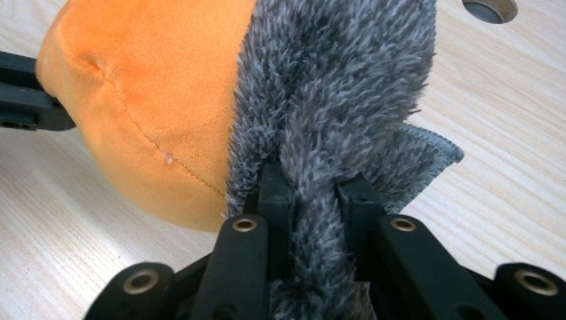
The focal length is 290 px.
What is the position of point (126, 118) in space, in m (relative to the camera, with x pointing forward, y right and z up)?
(0.095, -0.051, 0.014)

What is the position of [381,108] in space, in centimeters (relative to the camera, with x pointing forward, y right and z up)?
(8.4, 2.9, 1.5)

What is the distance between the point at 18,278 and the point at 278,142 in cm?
18.1

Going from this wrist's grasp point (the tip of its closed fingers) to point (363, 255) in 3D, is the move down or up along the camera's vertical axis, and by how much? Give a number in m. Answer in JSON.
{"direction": "down", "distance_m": 0.018}

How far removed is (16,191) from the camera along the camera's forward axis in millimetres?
183

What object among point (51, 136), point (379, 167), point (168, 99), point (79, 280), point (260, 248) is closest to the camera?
point (260, 248)

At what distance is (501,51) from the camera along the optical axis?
244mm

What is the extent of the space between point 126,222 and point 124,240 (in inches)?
0.45

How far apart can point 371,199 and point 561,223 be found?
0.646ft

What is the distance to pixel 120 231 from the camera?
0.580 ft

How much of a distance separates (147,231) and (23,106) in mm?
92

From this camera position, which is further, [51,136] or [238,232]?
[51,136]

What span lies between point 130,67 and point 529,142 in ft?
0.85

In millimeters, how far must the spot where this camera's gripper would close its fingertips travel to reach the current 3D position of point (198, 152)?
43

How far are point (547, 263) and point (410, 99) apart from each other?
177 mm

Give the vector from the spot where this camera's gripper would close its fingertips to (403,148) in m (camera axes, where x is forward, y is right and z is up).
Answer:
(0.002, 0.039, 0.013)

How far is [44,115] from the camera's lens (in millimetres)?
156

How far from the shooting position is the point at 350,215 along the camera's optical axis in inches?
3.02

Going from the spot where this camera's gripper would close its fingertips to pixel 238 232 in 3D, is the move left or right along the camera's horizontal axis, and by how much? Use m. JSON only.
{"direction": "left", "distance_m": 0.020}

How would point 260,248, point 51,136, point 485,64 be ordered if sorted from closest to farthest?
point 260,248, point 51,136, point 485,64

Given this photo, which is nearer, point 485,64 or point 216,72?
point 216,72

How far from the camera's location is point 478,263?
177mm

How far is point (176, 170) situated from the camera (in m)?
0.12

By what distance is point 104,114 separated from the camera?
3.78 inches

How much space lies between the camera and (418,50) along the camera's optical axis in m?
0.08

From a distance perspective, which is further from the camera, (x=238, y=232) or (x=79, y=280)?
(x=79, y=280)

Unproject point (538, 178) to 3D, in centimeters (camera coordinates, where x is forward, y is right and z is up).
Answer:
(20.1, 17.9, -1.2)
